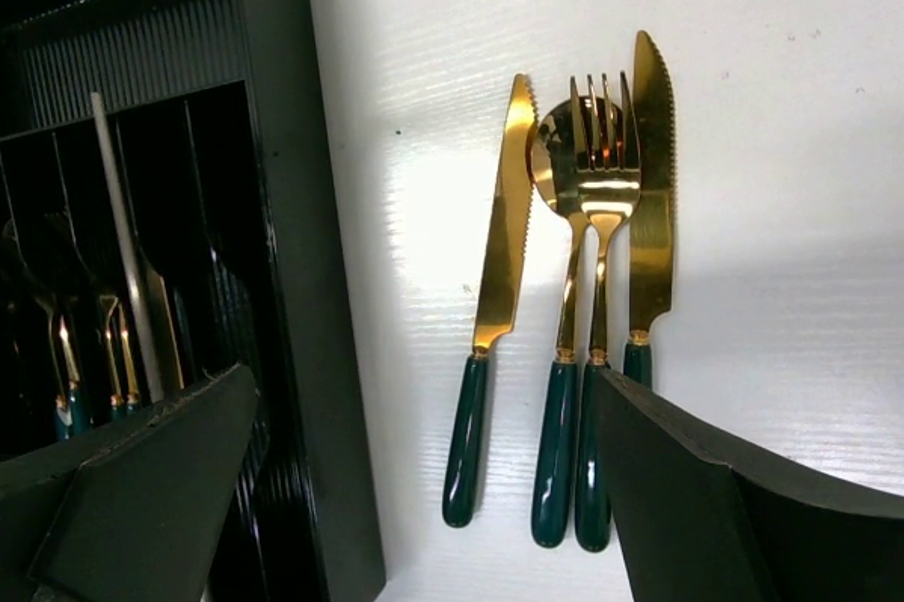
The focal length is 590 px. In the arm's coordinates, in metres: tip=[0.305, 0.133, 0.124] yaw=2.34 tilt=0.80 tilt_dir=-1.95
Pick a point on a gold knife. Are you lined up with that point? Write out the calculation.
Gold knife: pixel (652, 222)
Going straight down, the gripper lands at: (533, 312)
Gap right in the picture ≈ 0.047 m
Gap up in the picture ≈ 0.038 m
Picture right, in the arm's axes = (cos(yaw), sin(yaw)) = (cos(2.34), sin(2.34)) = (-0.696, 0.718)
Picture up, in the arm's axes = (-sin(yaw), cos(yaw)) = (-0.718, -0.696)
Move = gap right * picture right + gap up * picture up = 0.047 * (-0.696, 0.718) + 0.038 * (-0.718, -0.696) = (-0.060, 0.007) m
Goal = tip + move = (0.305, 0.133) + (-0.060, 0.007) = (0.245, 0.140) m
Length of the move = sqrt((-0.060)^2 + 0.007^2) = 0.060 m
Lined up (within 0.02 m)? 0.060 >= 0.02, so no
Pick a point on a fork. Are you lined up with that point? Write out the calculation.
Fork: pixel (613, 180)
Going straight down, the gripper lands at: (533, 312)
Gap right in the picture ≈ 0.032 m
Gap up in the picture ≈ 0.054 m
Picture right, in the arm's axes = (cos(yaw), sin(yaw)) = (cos(2.34), sin(2.34)) = (-0.696, 0.718)
Picture up, in the arm's axes = (-sin(yaw), cos(yaw)) = (-0.718, -0.696)
Move = gap right * picture right + gap up * picture up = 0.032 * (-0.696, 0.718) + 0.054 * (-0.718, -0.696) = (-0.061, -0.015) m
Goal = tip + move = (0.305, 0.133) + (-0.061, -0.015) = (0.244, 0.118) m
Length of the move = sqrt((-0.061)^2 + (-0.015)^2) = 0.063 m
Lined up (within 0.02 m)? 0.063 >= 0.02, so no
